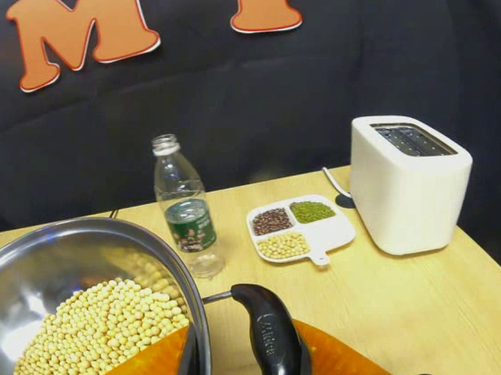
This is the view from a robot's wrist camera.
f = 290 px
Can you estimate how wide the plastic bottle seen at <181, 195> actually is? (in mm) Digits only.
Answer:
56
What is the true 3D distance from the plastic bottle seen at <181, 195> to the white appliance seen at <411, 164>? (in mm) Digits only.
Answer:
274
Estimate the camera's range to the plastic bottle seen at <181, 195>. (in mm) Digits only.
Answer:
335
